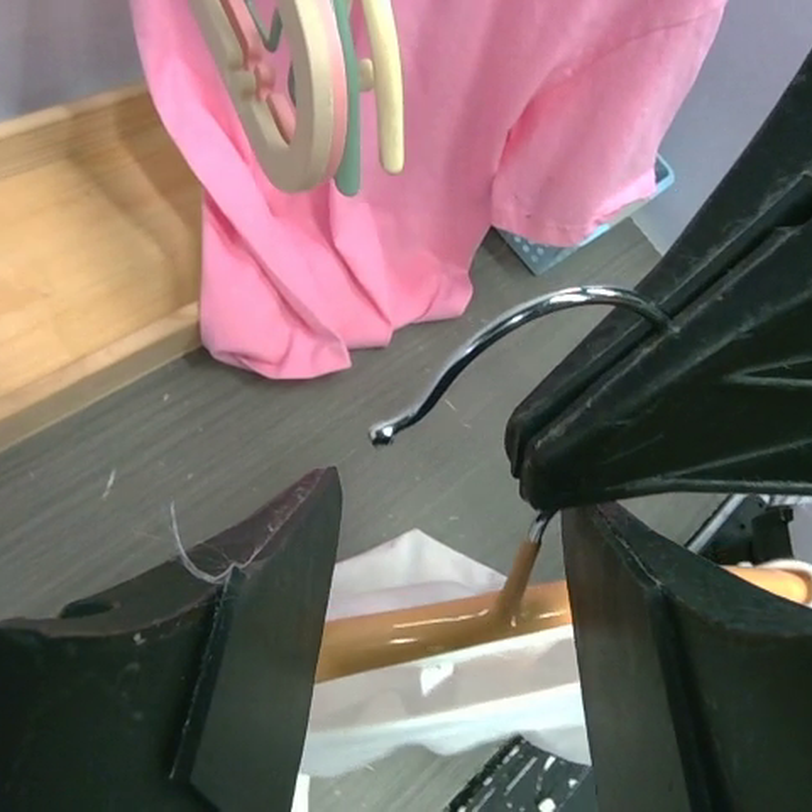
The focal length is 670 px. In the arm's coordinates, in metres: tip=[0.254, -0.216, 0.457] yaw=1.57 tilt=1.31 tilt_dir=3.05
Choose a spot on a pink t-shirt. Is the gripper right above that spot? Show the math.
Pink t-shirt: at (543, 102)
Where the gripper would land: (448, 483)
Offset right in the picture ≈ 0.136 m
Offset up in the picture ≈ 0.374 m
Picture right, in the arm's axes = (cos(yaw), sin(yaw)) = (cos(1.57), sin(1.57)) = (0.001, 1.000)
Picture up, in the arm's axes = (-sin(yaw), cos(yaw)) = (-1.000, 0.001)
Move = offset right × picture right + offset up × picture up = 0.136 × (0.001, 1.000) + 0.374 × (-1.000, 0.001) = (-0.374, 0.136) m
Target = tip + move = (0.254, -0.216) + (-0.374, 0.136) = (-0.120, -0.080) m
Distance to move = √((-0.374)² + 0.136²) = 0.398 m
Lined up (within 0.02 m)? 0.398 ≥ 0.02, so no
